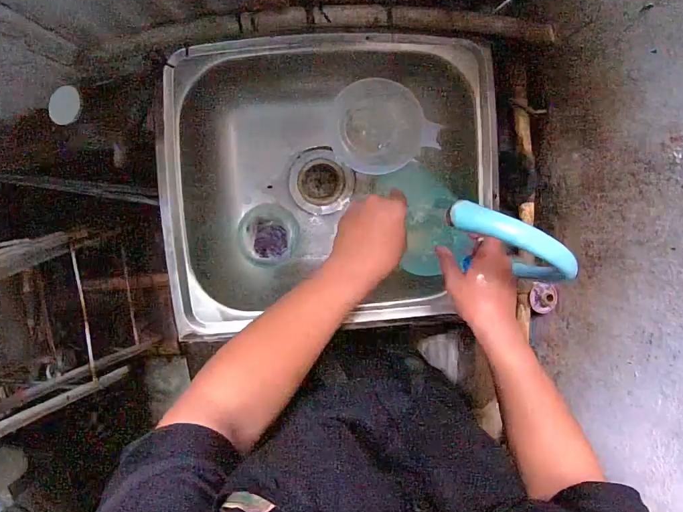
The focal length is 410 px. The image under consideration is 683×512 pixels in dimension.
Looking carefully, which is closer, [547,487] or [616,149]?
[547,487]

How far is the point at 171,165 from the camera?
53.5 centimetres

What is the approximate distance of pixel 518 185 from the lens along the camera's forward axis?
0.586 meters

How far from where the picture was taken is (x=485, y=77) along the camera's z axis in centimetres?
55.2

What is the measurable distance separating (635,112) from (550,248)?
21.9cm

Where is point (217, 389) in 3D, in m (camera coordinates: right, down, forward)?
(-0.106, 0.112, 0.326)

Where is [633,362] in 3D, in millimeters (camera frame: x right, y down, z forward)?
(353, 123, 395)

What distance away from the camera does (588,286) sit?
496 mm

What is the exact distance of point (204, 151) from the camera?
59.7 centimetres

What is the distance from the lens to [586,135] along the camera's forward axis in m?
0.476

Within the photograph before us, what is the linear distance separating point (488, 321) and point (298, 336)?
8.17 inches

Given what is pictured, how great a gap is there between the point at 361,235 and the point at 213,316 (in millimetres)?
274

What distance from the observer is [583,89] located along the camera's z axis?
46.9 centimetres

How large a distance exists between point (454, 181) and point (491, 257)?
0.193 metres

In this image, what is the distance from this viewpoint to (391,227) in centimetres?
44.4

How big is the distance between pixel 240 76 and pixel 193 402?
0.452 m

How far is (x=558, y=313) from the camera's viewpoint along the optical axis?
0.578 metres

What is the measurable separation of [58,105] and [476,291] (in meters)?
0.923

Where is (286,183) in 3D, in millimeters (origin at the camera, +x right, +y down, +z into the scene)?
(-91, -120, 669)
